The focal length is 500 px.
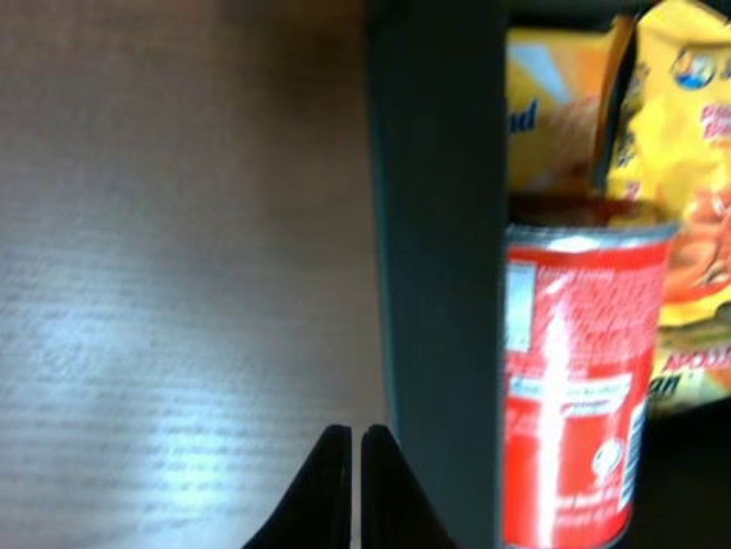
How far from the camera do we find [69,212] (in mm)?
151

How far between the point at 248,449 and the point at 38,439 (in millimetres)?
72

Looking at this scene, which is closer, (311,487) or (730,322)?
(311,487)

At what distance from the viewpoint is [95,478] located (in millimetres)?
176

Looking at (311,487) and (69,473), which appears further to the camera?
(69,473)

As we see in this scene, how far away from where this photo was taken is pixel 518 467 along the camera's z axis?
0.470ft

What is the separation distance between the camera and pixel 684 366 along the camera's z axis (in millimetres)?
203

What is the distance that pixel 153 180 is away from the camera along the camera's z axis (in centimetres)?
15.5

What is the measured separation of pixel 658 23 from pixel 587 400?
0.121 m

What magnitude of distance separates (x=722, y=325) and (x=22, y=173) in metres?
0.265

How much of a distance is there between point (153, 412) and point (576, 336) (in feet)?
0.470

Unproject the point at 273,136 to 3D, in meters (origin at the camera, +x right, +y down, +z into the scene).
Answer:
(-0.030, -0.045, 0.162)

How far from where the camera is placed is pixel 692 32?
6.44 inches

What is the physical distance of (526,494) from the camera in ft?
0.473

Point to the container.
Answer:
(439,229)

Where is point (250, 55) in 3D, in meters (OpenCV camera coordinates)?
(-0.036, -0.068, 0.153)

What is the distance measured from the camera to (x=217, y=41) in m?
0.150

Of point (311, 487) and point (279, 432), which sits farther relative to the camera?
point (279, 432)
